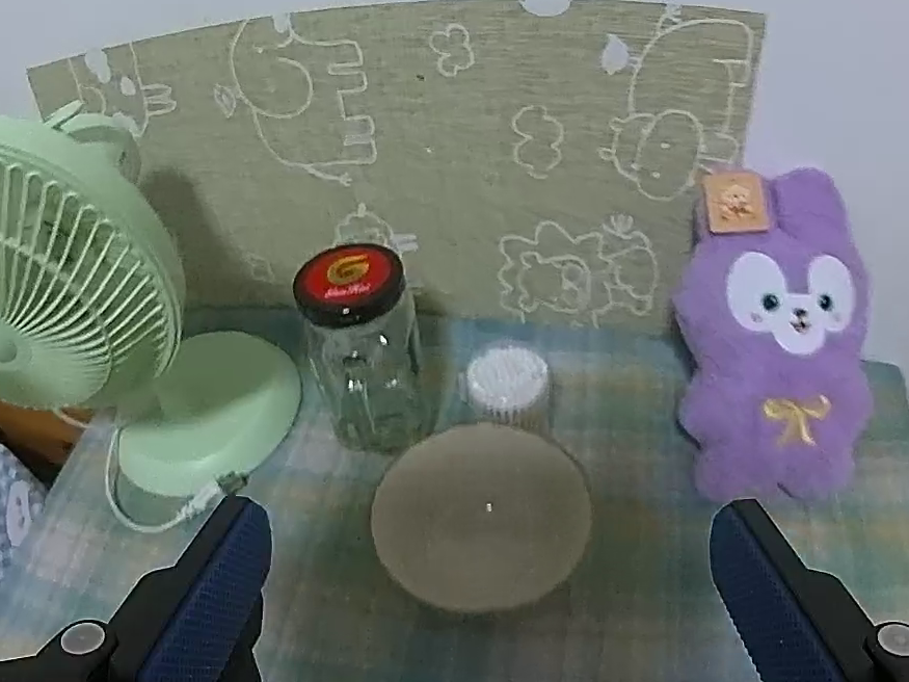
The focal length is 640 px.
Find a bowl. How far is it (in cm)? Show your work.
Pixel: (482, 522)
Edges: (370, 529), (592, 507)
Apparent span = √((592 - 370)² + (529 - 507)²) = 223 px
Actual span ≈ 12.6 cm
Depth = focal length · actual span / apparent span = 640 · 12.6 / 223 = 36.2 cm
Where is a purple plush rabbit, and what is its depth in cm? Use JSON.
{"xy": [780, 350], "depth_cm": 36.9}
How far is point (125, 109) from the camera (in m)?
0.453
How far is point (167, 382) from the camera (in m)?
0.463
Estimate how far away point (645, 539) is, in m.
0.400
